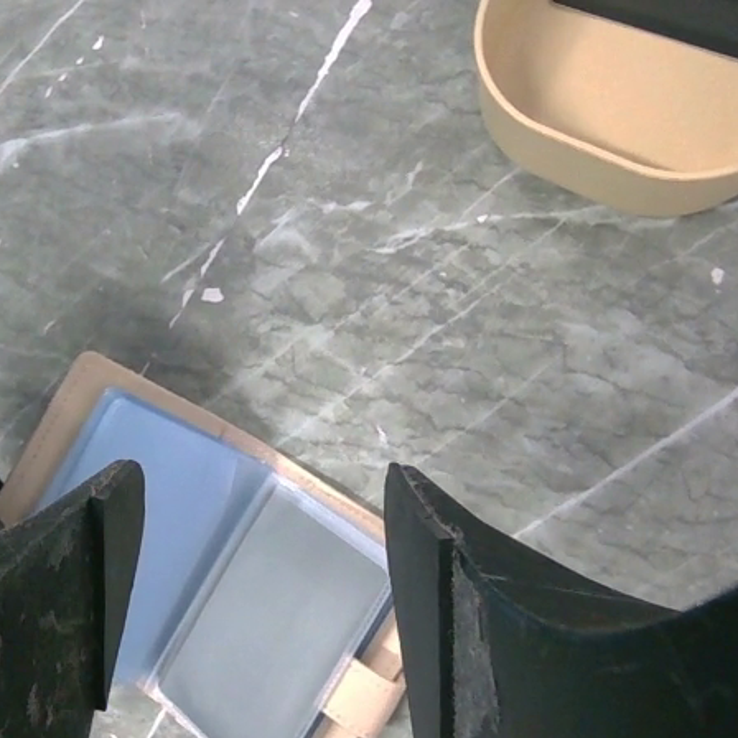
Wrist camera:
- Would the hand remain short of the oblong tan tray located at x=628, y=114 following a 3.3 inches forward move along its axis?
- Yes
